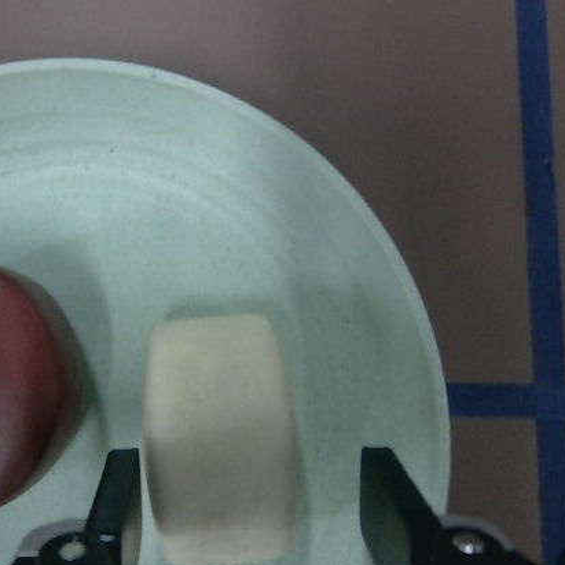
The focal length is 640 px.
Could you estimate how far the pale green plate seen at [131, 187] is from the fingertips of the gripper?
About 90 millimeters.
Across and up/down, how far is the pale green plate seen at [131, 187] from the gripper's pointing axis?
33 millimeters to the left, 74 millimeters up.
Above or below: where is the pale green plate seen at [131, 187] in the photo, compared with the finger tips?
Above.
